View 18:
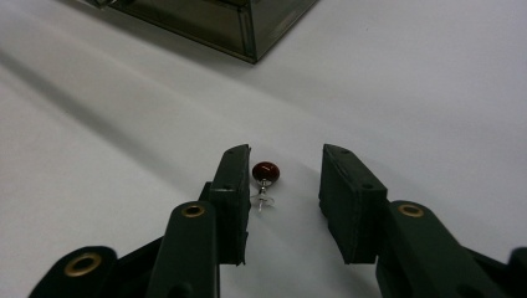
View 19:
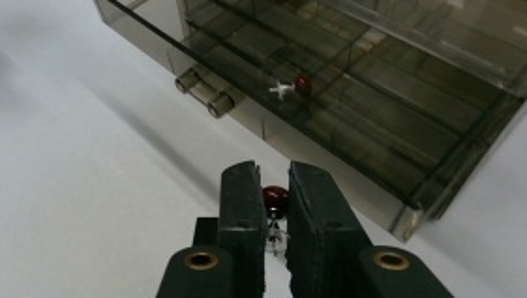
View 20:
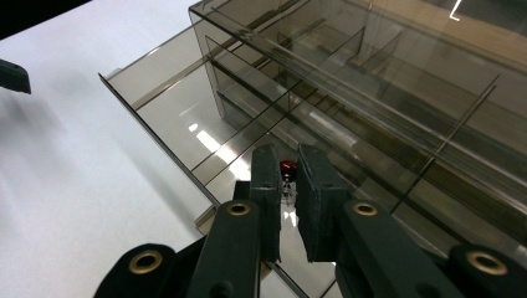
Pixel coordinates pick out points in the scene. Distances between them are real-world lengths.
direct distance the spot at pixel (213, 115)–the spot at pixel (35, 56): 253 mm.
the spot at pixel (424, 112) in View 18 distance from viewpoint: 129 mm.
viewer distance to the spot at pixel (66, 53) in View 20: 322 mm.
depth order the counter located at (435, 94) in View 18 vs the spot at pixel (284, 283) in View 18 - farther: The counter located at (435, 94) in View 18.
